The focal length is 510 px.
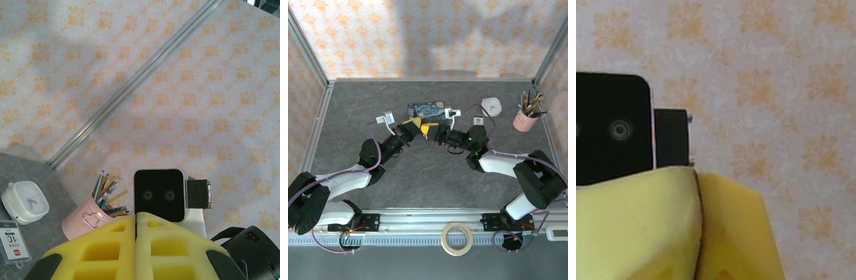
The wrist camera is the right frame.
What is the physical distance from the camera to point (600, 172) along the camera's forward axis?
179 millimetres

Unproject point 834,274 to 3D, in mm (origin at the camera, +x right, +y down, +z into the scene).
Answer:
(161, 183, 683)

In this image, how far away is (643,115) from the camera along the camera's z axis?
18.8 centimetres

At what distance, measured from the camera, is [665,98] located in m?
0.666

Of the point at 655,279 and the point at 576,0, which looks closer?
the point at 655,279

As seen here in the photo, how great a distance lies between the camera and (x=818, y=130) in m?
0.673

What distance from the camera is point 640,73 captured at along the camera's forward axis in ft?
2.179

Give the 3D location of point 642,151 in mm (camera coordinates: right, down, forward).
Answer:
(-27, 4, 185)

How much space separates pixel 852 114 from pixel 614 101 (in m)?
0.534

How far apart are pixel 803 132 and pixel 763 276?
58.5cm

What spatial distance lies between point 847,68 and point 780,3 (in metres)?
0.121

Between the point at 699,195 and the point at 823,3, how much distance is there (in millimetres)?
619

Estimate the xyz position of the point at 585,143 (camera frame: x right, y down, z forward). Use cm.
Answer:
(-4.5, 0.1, 17.9)

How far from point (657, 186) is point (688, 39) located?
584 millimetres

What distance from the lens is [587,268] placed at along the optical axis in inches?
3.75

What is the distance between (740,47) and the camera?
665mm

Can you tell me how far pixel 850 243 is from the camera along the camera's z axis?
2.235 ft

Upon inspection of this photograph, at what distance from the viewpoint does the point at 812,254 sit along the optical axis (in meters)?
0.681

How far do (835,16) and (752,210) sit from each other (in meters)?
0.602
